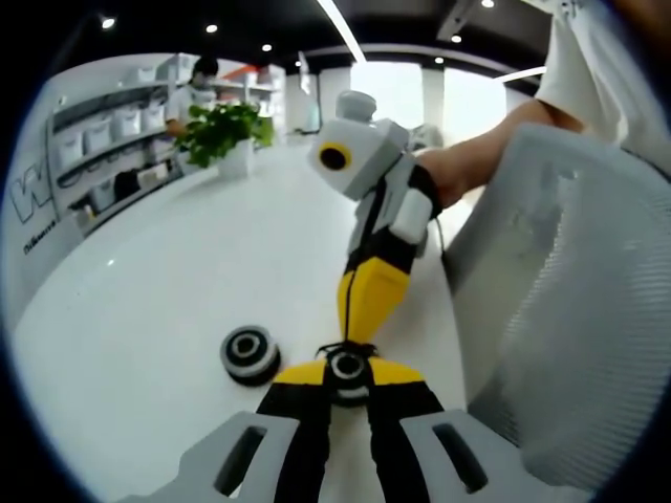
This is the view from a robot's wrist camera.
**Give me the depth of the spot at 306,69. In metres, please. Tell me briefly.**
The estimated depth of the spot at 306,69 from the camera is 1.463 metres.

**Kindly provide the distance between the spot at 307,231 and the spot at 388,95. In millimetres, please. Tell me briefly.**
The spot at 307,231 and the spot at 388,95 sit about 5169 millimetres from each other.

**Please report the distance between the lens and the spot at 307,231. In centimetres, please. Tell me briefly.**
The spot at 307,231 is at a depth of 30.7 centimetres.

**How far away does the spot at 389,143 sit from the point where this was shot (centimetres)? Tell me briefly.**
The spot at 389,143 lies at roughly 14.7 centimetres from the camera.

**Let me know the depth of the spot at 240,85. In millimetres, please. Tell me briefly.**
The depth of the spot at 240,85 is 2355 millimetres.

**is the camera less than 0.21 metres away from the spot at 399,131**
Yes

